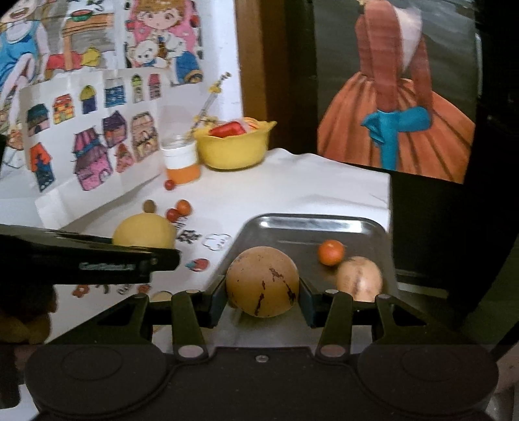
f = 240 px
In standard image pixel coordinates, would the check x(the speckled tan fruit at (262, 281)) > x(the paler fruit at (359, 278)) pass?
no
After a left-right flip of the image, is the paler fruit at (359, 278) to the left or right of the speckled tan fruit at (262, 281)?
left
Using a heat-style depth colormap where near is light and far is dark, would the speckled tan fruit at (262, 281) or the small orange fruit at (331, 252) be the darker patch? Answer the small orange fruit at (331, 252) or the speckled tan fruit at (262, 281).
the small orange fruit
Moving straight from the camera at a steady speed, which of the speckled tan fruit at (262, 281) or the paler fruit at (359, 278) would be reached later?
the paler fruit
